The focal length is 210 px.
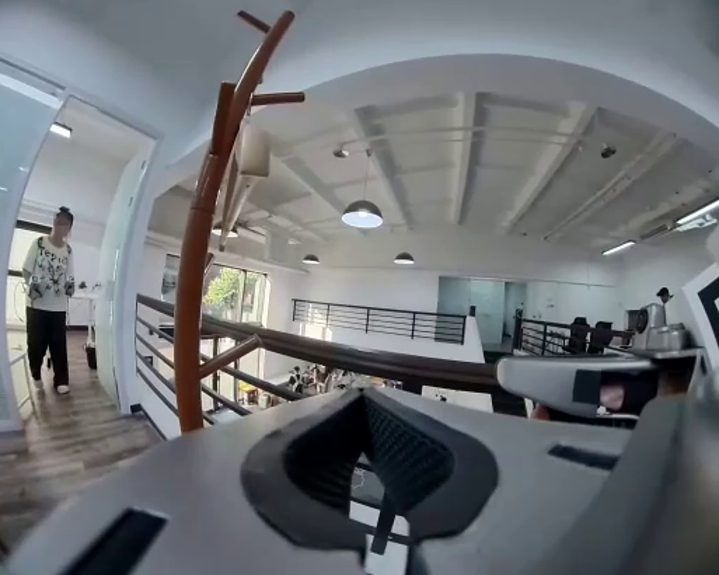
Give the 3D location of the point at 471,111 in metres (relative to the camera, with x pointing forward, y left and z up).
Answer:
(2.013, -1.415, 2.213)

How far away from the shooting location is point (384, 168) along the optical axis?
11.339 feet

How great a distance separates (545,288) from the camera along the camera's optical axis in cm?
491.1

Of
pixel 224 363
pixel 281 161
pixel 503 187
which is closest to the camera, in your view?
pixel 224 363

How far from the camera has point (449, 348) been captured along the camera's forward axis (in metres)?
5.263

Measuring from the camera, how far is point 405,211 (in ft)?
16.667

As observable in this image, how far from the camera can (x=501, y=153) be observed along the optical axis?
8.918 ft

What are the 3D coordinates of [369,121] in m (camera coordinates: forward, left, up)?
(2.585, -0.146, 2.402)

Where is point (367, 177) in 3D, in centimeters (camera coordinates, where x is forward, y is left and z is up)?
(381.3, -16.5, 213.4)

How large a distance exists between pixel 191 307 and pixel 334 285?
21.742 ft

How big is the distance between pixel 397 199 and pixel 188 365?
4861mm

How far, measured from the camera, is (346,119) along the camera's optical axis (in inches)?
95.00

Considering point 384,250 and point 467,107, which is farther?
point 384,250

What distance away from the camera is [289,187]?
13.087 feet

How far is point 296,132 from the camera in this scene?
8.646 ft

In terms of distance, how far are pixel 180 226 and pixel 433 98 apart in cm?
510.1

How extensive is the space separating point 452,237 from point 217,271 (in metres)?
6.509

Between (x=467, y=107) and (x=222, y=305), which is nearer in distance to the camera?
(x=467, y=107)

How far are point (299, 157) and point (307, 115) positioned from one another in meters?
2.735

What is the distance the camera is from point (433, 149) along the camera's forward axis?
300.5 centimetres

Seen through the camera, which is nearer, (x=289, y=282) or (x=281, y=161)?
(x=281, y=161)

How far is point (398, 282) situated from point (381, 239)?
55.76 inches

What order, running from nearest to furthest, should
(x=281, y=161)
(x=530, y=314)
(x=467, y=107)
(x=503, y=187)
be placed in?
1. (x=467, y=107)
2. (x=281, y=161)
3. (x=503, y=187)
4. (x=530, y=314)
